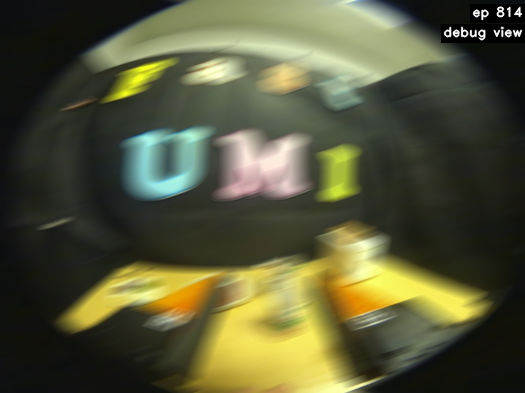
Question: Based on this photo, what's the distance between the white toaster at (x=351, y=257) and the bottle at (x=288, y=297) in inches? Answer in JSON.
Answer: {"value_in": 12.7}

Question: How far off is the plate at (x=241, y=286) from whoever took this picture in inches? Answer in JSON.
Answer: {"value_in": 20.0}

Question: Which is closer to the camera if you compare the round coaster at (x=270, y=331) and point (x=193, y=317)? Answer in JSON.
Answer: {"value": "point (x=193, y=317)"}

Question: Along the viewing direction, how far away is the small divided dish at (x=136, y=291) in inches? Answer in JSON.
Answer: {"value_in": 15.0}

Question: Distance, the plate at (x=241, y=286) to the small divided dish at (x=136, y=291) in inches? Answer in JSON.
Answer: {"value_in": 14.2}

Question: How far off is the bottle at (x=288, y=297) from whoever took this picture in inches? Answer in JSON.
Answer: {"value_in": 10.2}

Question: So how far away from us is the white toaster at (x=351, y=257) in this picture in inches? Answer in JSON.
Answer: {"value_in": 18.9}

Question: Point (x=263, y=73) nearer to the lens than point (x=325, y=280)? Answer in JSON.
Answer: {"value": false}

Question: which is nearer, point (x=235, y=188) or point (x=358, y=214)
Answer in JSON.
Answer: {"value": "point (x=235, y=188)"}

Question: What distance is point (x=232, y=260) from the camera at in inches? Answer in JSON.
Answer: {"value_in": 26.8}

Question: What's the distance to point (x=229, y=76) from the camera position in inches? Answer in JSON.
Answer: {"value_in": 27.5}

